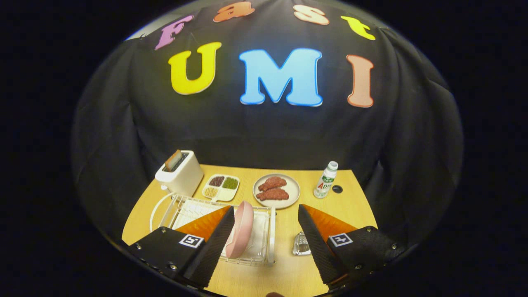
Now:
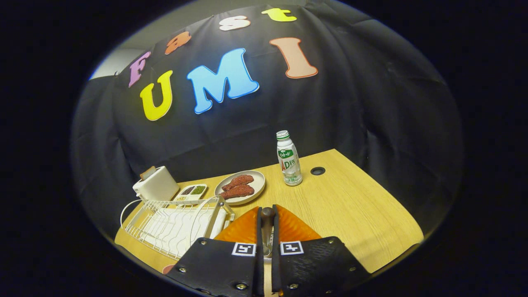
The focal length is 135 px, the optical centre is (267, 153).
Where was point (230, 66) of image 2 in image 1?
[299, 67]
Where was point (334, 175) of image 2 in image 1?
[347, 196]
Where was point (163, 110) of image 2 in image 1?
[198, 86]
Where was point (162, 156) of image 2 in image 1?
[185, 135]
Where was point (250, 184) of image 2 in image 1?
[283, 188]
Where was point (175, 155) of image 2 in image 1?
[201, 138]
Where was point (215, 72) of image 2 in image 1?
[279, 66]
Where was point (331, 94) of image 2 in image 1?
[371, 127]
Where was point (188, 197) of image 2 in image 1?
[220, 190]
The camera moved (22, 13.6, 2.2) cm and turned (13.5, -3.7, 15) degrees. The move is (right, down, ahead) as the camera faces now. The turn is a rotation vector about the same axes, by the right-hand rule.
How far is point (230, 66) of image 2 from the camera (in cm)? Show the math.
In image 1: (299, 67)
Lens distortion: too large to triangulate
Depth ≈ 45.1 cm
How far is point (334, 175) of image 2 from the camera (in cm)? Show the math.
In image 1: (347, 196)
Lens distortion: too large to triangulate
Depth ≈ 38.4 cm
